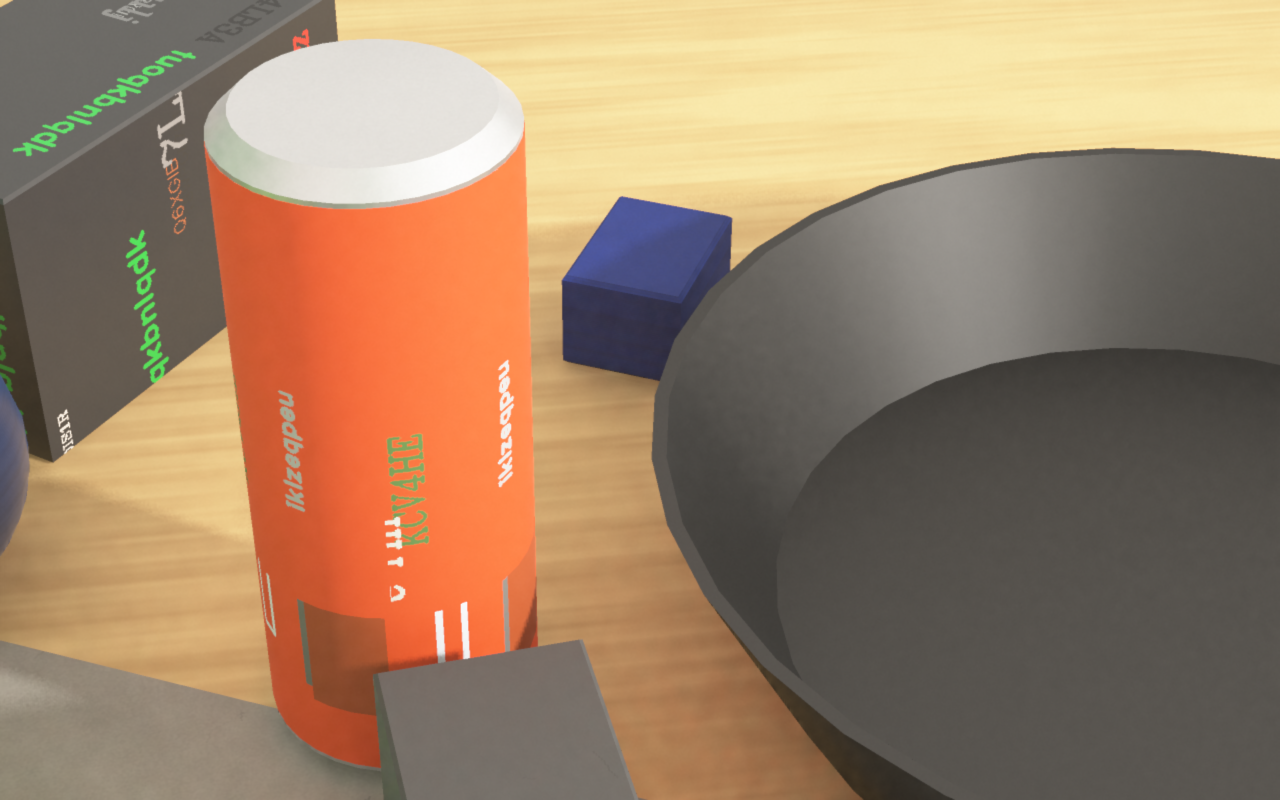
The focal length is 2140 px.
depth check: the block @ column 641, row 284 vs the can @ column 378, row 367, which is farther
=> block
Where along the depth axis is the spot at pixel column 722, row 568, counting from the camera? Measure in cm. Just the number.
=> 41.8
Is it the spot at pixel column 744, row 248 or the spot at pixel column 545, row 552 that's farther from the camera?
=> spot at pixel column 744, row 248
